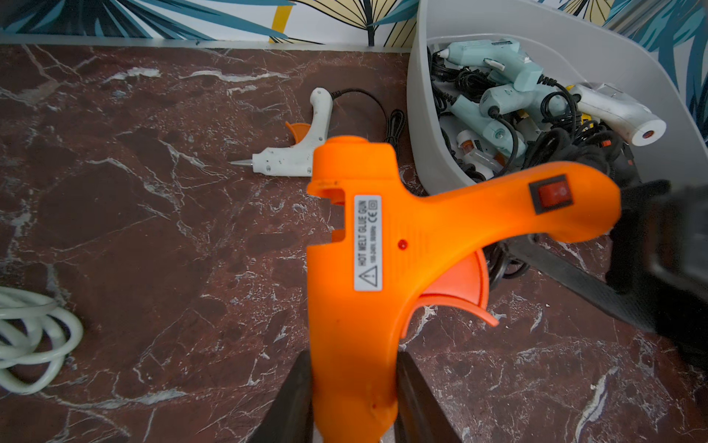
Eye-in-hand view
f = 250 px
<question>camera to the point at (199, 264) distance pls
(in centimetres)</question>
<answer>24.8</answer>
<question>If I'm looking through this camera, how far away is the point at (242, 17) in centimetres?</question>
<answer>33.6</answer>
<question>Please verify whether the lens is less than 10 cm from the point at (351, 412).</question>
<answer>Yes</answer>
